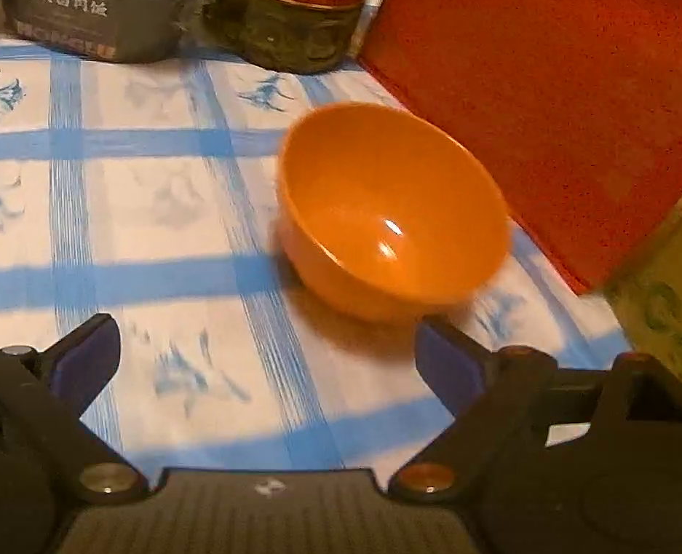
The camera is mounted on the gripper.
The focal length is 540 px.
Q: Which is at a greater distance from the camera, the orange bowl near (x=392, y=207) or the spot at (x=454, y=460)?
A: That's the orange bowl near (x=392, y=207).
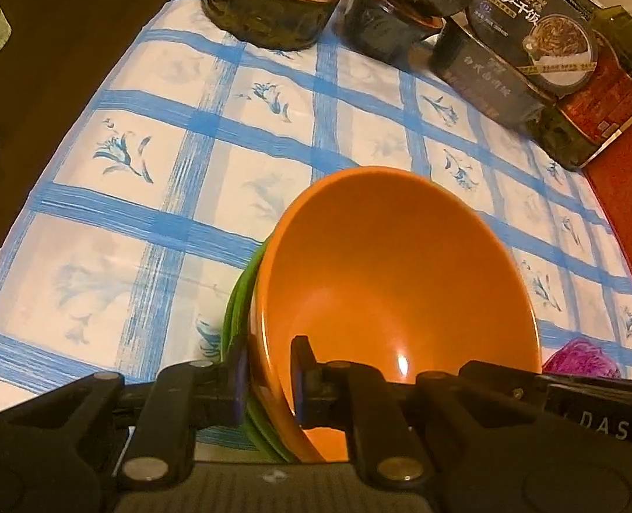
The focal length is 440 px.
Q: Which is at a greater distance from the camera, the spot at (x=608, y=95) or the orange bowl near (x=392, y=272)?
A: That's the spot at (x=608, y=95).
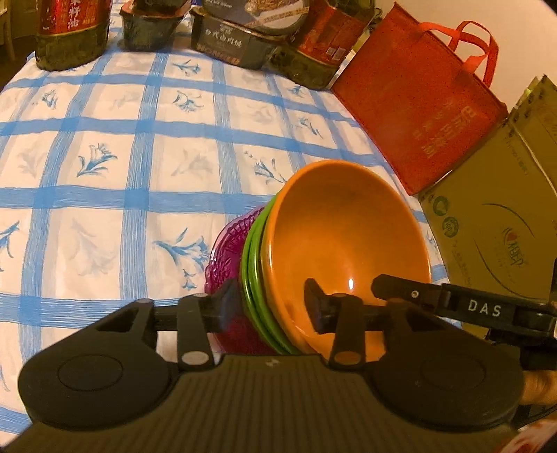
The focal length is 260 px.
Q: Which is at a greater distance from the camera, the spot at (x=386, y=38) or the spot at (x=297, y=219)?
A: That's the spot at (x=386, y=38).
